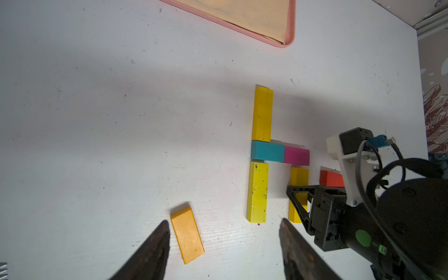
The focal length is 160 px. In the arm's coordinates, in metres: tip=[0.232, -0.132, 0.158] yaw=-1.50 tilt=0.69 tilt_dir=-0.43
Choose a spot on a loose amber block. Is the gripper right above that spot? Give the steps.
Loose amber block: at (187, 236)
Where the gripper would land: (186, 186)
Error right in the picture ≈ 0.001 m
Error up in the picture ≈ -0.059 m
Picture right, in the arm's axes = (cos(yaw), sin(yaw)) = (cos(-1.50), sin(-1.50)) = (0.071, -0.997)
Picture up, in the arm's axes = (-sin(yaw), cos(yaw)) = (0.997, 0.071)
Move = error right · picture right + error up · picture up = 0.001 · (0.071, -0.997) + (-0.059) · (0.997, 0.071) = (-0.059, -0.005) m
Goal = tip + move = (0.232, -0.132) + (-0.059, -0.005) = (0.173, -0.137) m
Length of the move = √((-0.059)² + (-0.005)²) = 0.059 m
Lined up (within 0.02 m)? 0.059 ≥ 0.02, so no
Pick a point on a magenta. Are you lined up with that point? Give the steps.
Magenta: at (296, 156)
Where the gripper would land: (186, 186)
Error right in the picture ≈ 0.194 m
Error up in the picture ≈ 0.039 m
Picture right, in the arm's axes = (cos(yaw), sin(yaw)) = (cos(-1.50), sin(-1.50)) = (0.071, -0.997)
Picture up, in the arm's axes = (-sin(yaw), cos(yaw)) = (0.997, 0.071)
Move = error right · picture right + error up · picture up = 0.194 · (0.071, -0.997) + 0.039 · (0.997, 0.071) = (0.053, -0.191) m
Goal = tip + move = (0.232, -0.132) + (0.053, -0.191) = (0.285, -0.323) m
Length of the move = √(0.053² + (-0.191)²) = 0.198 m
Lined up (within 0.02 m)? 0.198 ≥ 0.02, so no
